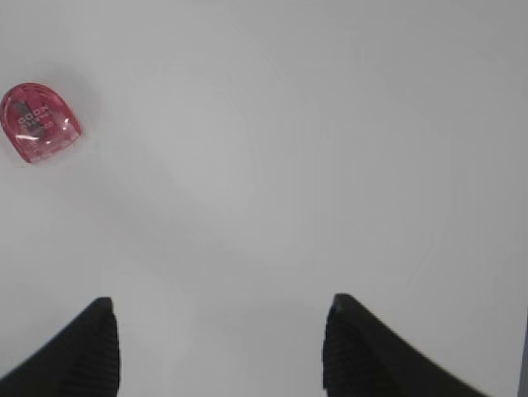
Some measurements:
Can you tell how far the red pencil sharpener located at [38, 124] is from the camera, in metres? 0.265 m
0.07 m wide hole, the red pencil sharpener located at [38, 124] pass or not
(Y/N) Y
